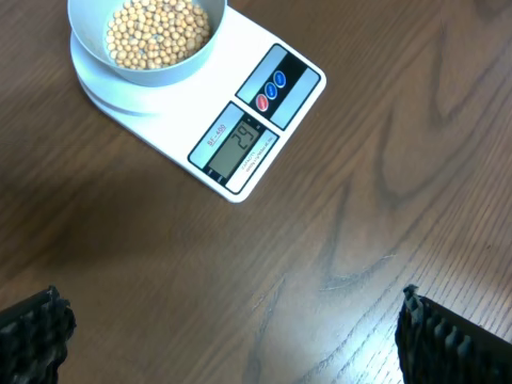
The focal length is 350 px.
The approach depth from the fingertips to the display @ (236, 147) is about 221 mm.
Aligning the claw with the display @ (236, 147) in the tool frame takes 1 mm left and 27 mm down.
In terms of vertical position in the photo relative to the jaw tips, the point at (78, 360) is further down.
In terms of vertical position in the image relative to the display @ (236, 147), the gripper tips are further down.
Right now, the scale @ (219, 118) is 234 mm from the gripper tips.
